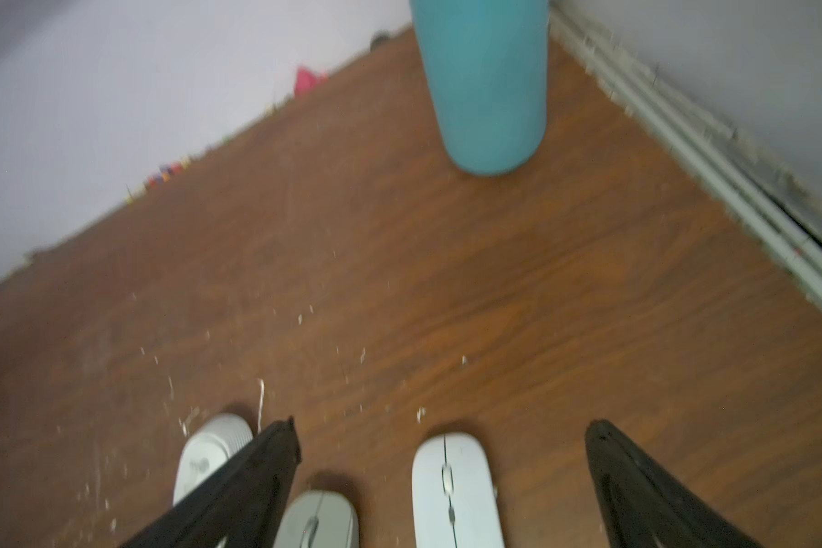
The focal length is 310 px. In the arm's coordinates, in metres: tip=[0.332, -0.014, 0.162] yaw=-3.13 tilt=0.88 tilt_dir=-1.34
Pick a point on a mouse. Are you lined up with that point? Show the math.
Mouse: pixel (456, 518)
Spot straight below the gripper: (486, 421)
Gap right in the picture ≈ -0.022 m
Gap up in the picture ≈ -0.055 m
Picture right, in the arm's axes = (cos(yaw), sin(yaw)) = (cos(-3.13), sin(-3.13)) = (-1.000, -0.012)
Picture up, in the arm's axes = (-sin(yaw), cos(yaw)) = (0.012, -1.000)
Move = gap right × picture right + gap up × picture up = -0.022 × (-1.000, -0.012) + (-0.055) × (0.012, -1.000) = (0.021, 0.055) m
Target = tip + move = (0.332, -0.014) + (0.021, 0.055) = (0.353, 0.041) m
Length of the move = √(0.021² + 0.055²) = 0.059 m
Lined up (within 0.02 m)? 0.059 ≥ 0.02, so no
